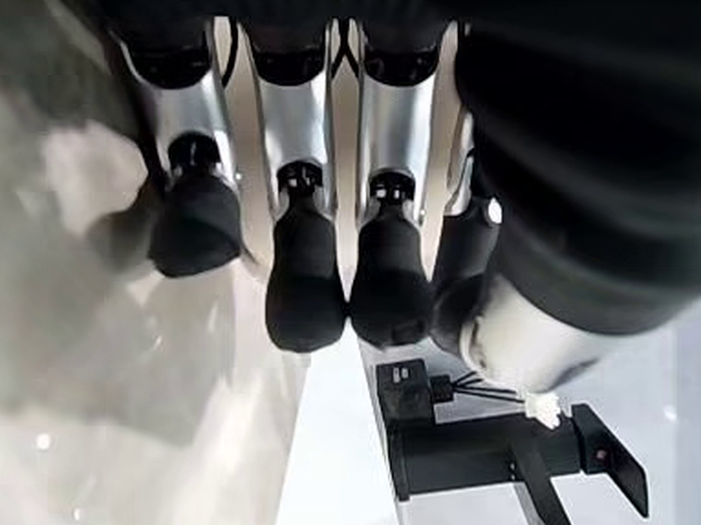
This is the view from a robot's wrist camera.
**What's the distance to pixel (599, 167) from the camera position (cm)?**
5.7 cm

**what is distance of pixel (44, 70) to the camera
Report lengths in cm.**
7.0 cm

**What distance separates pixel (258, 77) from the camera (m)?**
0.111 m

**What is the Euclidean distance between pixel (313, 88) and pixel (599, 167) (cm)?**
7.1 cm

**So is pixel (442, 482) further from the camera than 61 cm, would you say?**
No

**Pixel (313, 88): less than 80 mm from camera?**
No

